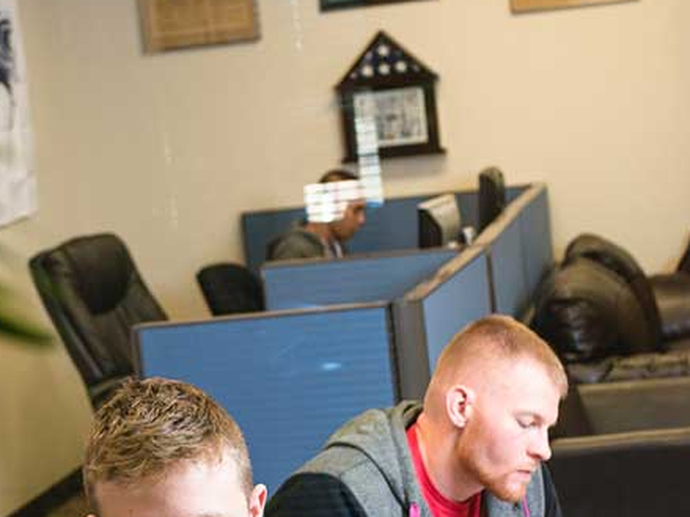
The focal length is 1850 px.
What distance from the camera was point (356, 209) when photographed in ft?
22.3

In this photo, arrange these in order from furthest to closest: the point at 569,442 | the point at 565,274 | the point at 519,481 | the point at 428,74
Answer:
1. the point at 428,74
2. the point at 565,274
3. the point at 569,442
4. the point at 519,481

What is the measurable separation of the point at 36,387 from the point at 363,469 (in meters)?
4.29

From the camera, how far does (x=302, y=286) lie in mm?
4896

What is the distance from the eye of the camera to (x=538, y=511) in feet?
9.48

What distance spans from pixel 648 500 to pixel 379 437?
159 cm

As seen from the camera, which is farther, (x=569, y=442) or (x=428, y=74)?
(x=428, y=74)

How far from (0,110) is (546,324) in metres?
2.21

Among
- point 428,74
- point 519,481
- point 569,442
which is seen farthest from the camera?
point 428,74

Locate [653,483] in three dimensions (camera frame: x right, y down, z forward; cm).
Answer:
(67, 49, 409)

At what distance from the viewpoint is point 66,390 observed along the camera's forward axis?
22.6ft

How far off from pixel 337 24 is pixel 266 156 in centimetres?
53

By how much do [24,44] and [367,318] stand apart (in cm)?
276

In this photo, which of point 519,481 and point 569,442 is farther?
point 569,442

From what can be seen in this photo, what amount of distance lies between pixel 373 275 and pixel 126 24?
6.77 feet

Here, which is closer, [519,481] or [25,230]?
[519,481]

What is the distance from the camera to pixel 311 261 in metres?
4.94

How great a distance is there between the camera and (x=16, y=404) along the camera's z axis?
21.5 feet

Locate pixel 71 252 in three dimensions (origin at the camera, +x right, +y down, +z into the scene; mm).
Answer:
(-898, -22, 6045)

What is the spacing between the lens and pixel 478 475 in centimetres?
273

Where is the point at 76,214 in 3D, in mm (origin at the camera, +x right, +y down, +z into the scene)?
(-991, -164, 6800)

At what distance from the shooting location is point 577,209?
704cm

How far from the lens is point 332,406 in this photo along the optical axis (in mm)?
4425
